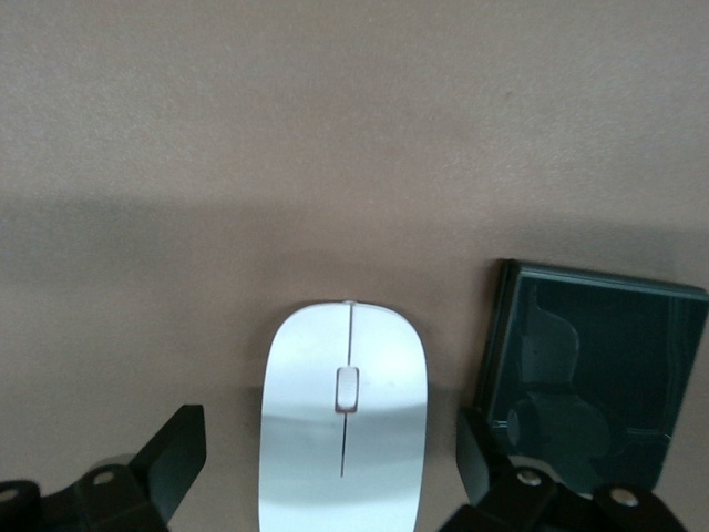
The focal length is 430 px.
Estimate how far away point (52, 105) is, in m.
0.140
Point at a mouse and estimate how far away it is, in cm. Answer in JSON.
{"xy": [346, 385], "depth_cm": 13.8}
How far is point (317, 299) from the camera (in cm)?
15.5
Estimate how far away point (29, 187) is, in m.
0.144
